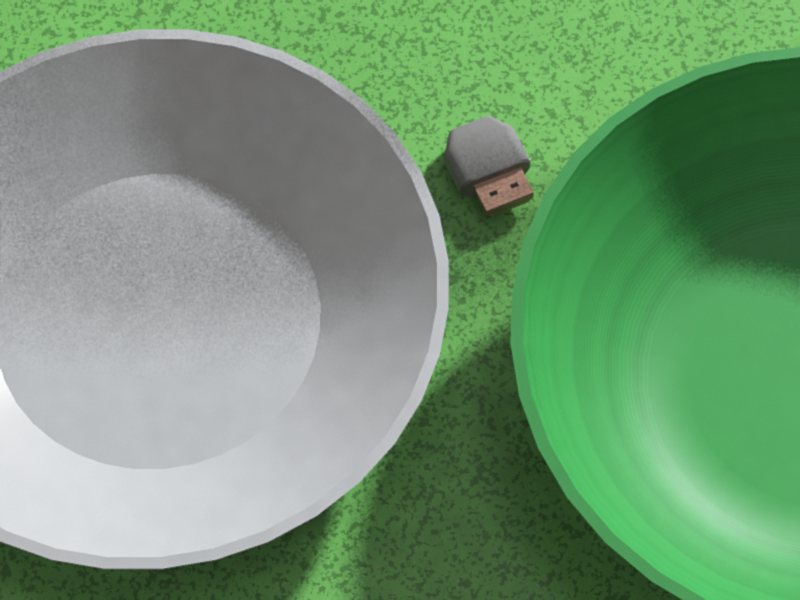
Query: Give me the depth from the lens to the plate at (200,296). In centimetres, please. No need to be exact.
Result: The depth is 61 cm.
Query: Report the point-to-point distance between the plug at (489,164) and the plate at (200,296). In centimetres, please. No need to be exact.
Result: About 9 cm, straight-line.
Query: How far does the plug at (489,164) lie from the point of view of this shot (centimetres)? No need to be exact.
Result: 62 cm or so.
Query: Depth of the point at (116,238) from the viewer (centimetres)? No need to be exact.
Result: 62 cm.
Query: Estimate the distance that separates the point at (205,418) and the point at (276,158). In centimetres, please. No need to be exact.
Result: That's roughly 8 cm.
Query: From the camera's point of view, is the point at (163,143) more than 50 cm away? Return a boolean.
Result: true
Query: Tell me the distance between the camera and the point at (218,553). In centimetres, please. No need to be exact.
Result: Looks like 56 cm.
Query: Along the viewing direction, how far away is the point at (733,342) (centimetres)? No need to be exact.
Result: Estimated at 61 cm.
